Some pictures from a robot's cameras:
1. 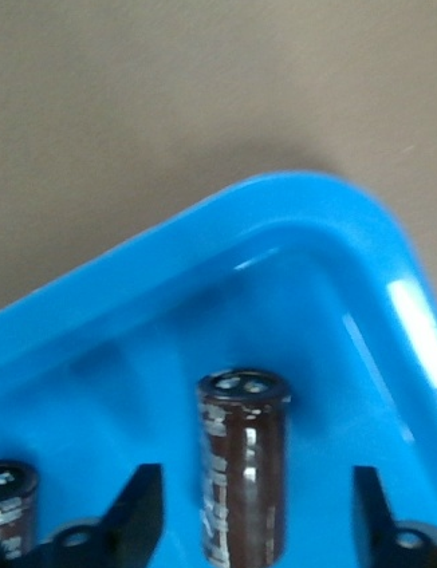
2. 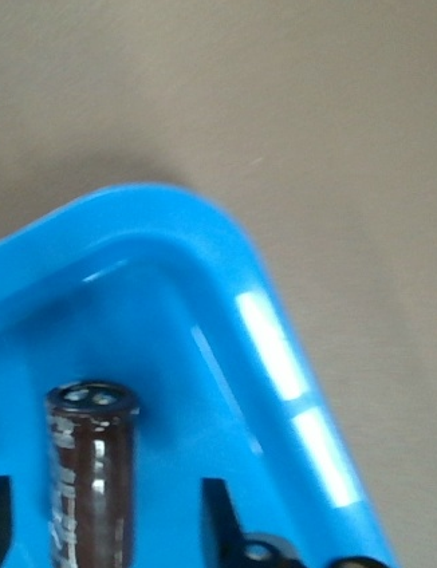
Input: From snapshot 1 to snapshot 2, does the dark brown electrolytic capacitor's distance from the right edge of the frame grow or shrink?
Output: Grow.
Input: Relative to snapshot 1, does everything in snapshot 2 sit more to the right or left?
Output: Left.
